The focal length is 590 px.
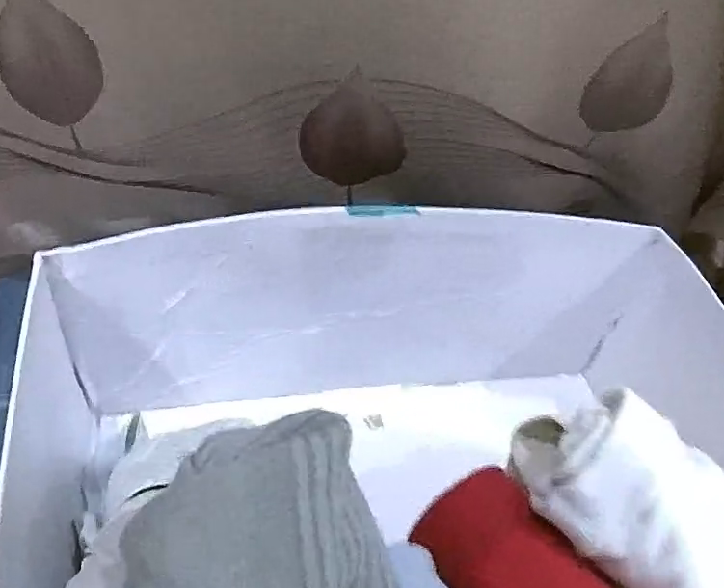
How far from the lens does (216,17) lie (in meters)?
0.25

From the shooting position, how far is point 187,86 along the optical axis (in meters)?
0.28

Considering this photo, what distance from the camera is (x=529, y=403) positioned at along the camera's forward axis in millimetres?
334

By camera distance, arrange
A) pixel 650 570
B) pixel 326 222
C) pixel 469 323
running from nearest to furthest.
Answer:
pixel 650 570 < pixel 326 222 < pixel 469 323

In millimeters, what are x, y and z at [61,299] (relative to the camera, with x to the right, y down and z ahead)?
(-123, -2, 225)

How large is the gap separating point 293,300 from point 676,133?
27.1cm

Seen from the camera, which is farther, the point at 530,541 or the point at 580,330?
the point at 580,330

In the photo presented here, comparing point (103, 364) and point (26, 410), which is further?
point (103, 364)

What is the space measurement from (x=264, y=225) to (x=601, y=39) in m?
0.21

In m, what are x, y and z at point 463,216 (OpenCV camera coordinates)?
(0.045, -0.035, 0.260)

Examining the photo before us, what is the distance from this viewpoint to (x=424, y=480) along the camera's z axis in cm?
28.7

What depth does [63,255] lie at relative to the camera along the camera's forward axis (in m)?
0.21

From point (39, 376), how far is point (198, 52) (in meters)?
0.17

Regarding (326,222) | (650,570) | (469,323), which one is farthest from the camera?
(469,323)

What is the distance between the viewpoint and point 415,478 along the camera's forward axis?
0.943 feet

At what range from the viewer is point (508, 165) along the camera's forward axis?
345mm

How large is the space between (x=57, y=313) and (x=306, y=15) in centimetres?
17.5

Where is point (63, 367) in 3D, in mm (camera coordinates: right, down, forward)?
(-126, 27, 229)

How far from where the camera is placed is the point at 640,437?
0.586 ft

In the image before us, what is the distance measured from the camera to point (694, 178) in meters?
0.38

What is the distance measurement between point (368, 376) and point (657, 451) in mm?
170

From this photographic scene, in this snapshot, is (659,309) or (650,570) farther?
(659,309)

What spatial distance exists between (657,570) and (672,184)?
0.974ft
